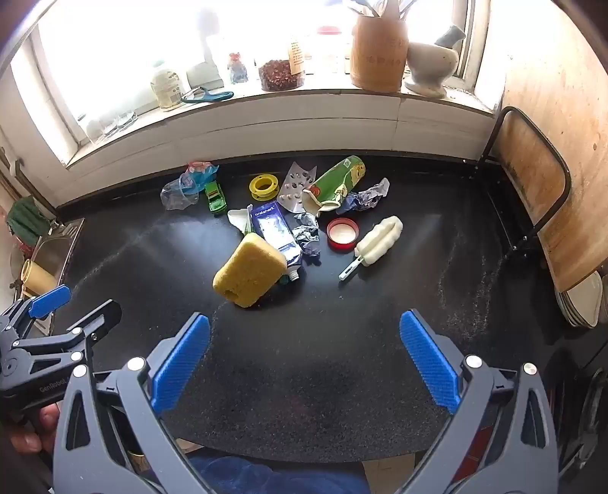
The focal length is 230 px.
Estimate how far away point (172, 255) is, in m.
0.389
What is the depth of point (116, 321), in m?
0.123
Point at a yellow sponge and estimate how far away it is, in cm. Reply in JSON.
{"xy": [256, 265], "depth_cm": 27.9}
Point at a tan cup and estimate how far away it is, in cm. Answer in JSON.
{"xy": [380, 55], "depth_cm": 25.0}
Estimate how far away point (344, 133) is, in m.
0.399
